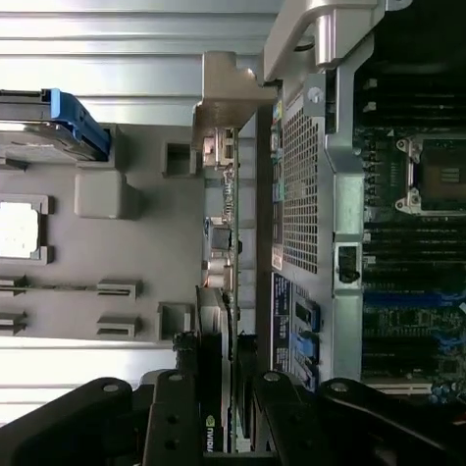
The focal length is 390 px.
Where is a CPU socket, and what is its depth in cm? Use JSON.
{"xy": [451, 167], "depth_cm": 35.4}
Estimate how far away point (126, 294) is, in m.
0.35
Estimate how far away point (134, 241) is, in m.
0.37
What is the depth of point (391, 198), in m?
0.35
